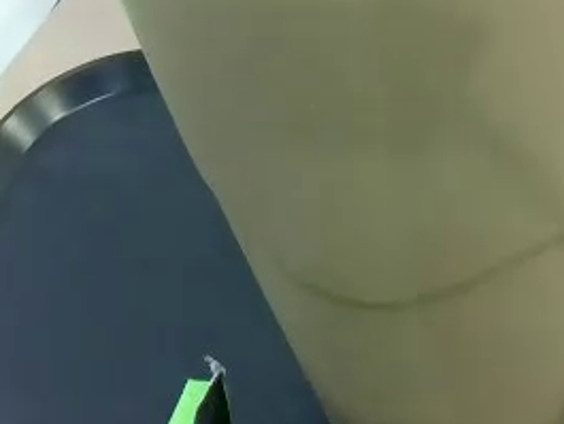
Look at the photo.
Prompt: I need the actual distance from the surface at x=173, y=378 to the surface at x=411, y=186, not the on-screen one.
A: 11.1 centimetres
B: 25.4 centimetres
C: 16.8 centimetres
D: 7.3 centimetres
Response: C

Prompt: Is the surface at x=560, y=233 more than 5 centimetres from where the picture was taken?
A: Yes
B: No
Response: A

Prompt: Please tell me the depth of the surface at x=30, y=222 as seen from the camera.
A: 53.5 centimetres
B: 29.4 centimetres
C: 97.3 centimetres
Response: B

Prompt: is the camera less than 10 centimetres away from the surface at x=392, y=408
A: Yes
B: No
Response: B

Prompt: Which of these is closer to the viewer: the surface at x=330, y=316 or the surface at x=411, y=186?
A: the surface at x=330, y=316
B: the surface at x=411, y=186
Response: B

